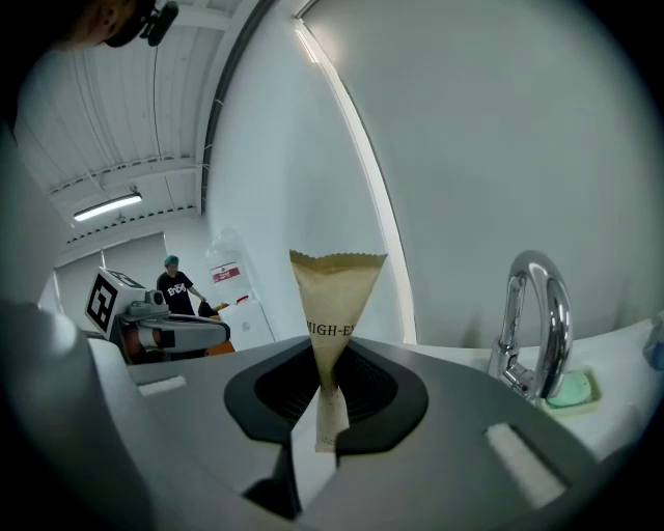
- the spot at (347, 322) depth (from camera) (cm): 8.3
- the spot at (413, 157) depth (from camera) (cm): 34.3
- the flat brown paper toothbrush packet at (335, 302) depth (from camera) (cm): 8.3
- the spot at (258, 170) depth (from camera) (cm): 61.3
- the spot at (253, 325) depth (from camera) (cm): 101.3
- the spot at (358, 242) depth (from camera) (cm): 37.2
